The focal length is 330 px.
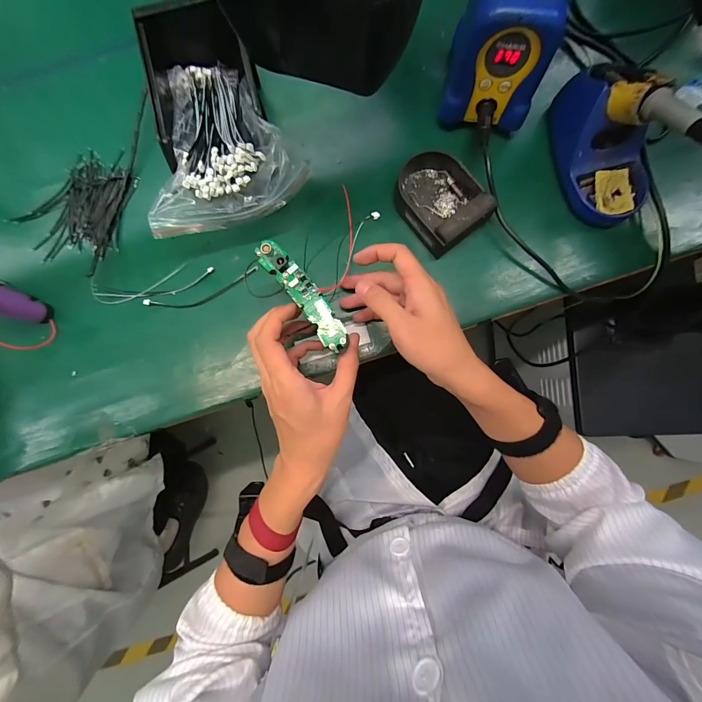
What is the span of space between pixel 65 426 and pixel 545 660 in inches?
18.99

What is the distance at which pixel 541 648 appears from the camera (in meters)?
0.20

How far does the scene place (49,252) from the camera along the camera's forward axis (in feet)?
1.29

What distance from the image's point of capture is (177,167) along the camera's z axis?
1.087 feet

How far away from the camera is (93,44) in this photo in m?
0.43

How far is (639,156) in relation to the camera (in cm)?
36.3

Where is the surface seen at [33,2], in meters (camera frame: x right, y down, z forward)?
(-0.417, -0.459, 0.430)

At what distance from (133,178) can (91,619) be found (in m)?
0.71

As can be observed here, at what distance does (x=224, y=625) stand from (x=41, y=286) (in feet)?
1.40

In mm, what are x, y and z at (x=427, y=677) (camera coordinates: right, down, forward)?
(48, 202, 202)

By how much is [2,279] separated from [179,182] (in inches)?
10.23

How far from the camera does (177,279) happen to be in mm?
373

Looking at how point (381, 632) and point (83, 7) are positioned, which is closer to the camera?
point (381, 632)

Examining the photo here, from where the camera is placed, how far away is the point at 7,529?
0.48 metres

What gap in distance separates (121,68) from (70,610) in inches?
31.86

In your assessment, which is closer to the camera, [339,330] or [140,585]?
[339,330]

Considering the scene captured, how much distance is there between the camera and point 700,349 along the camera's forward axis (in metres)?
0.66

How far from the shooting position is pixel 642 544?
0.26 metres

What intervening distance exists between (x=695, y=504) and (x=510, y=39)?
1.40 meters

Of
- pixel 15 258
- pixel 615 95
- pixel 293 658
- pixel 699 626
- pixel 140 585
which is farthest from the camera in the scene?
pixel 140 585

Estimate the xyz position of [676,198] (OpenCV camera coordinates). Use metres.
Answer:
(0.395, -0.185, 0.397)

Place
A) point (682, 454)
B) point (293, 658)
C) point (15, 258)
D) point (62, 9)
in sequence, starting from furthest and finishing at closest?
1. point (682, 454)
2. point (62, 9)
3. point (15, 258)
4. point (293, 658)
